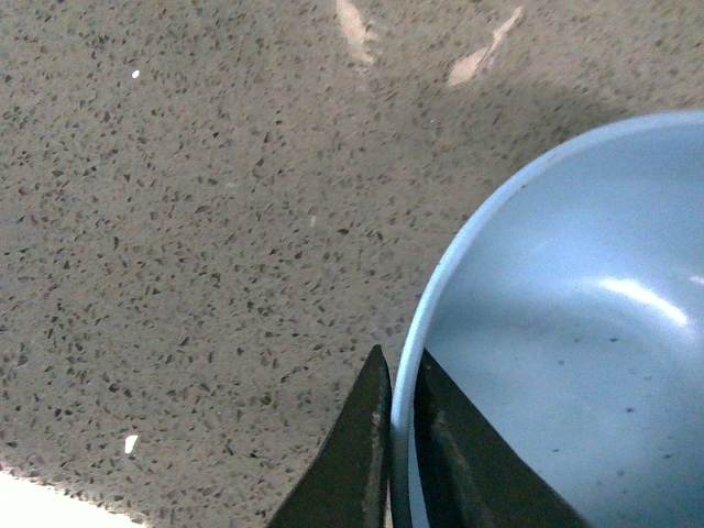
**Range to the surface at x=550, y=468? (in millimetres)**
124 millimetres.

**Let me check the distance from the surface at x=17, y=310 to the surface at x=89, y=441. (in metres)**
0.046 metres.

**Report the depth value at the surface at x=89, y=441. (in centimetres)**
12.6 centimetres.

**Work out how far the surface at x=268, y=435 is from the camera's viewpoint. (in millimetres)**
129 millimetres.

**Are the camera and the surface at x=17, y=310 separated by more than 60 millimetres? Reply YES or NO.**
YES.

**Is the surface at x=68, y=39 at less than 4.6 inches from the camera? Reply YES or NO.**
NO.

